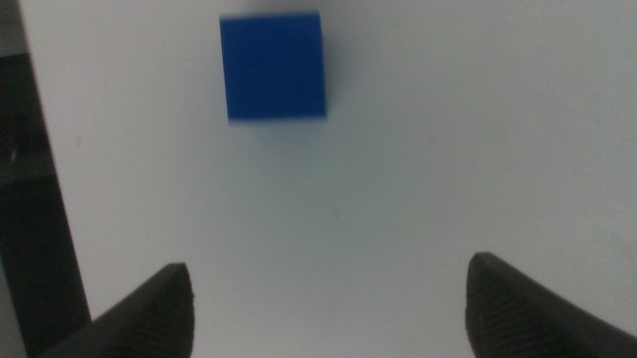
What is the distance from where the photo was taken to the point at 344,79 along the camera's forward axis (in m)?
0.261

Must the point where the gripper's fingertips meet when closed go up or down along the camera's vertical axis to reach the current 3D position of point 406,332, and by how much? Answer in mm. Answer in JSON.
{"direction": "down", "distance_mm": 62}

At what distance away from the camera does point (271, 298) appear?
0.897 ft

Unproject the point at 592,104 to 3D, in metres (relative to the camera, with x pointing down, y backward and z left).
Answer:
(-0.042, -0.259, -0.157)

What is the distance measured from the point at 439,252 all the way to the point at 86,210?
212mm

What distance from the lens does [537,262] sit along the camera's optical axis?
10.52 inches

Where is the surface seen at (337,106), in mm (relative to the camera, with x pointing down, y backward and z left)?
(-42, -262, -12)

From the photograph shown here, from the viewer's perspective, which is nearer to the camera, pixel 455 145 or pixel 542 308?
pixel 542 308

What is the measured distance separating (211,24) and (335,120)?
0.297 feet

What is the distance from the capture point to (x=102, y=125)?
267mm

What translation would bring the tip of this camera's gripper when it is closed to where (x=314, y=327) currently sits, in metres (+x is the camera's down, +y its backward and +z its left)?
(0.059, -0.155, 0.006)

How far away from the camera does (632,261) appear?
26.6cm

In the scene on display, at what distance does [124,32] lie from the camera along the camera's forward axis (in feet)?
0.860

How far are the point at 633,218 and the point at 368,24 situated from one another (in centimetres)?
19.1

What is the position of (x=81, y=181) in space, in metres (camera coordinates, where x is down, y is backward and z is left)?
(0.001, -0.269, 0.141)

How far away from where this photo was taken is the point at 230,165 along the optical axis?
267 millimetres

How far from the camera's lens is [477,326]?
11.3cm

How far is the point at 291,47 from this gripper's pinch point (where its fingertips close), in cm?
13.8

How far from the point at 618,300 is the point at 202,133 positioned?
265 mm

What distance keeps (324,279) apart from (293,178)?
6.4 cm

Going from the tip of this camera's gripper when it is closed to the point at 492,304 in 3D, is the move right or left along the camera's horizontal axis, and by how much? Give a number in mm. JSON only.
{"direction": "right", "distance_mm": 36}

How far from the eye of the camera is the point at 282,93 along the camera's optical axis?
8.68 inches

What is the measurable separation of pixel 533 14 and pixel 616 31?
0.048 metres
